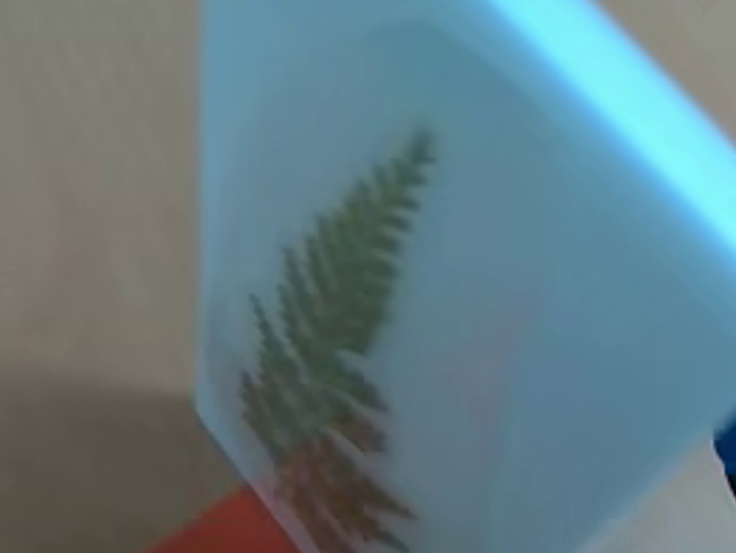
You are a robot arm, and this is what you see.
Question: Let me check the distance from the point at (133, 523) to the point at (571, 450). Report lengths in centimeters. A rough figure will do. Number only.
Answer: 10

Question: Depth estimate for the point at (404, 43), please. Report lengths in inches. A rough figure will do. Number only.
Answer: 3

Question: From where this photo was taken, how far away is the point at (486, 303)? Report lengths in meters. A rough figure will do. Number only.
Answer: 0.08

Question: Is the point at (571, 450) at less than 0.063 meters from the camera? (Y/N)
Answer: N.

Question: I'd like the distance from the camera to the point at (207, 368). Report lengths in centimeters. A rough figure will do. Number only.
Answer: 16

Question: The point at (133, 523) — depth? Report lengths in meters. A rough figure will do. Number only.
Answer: 0.17

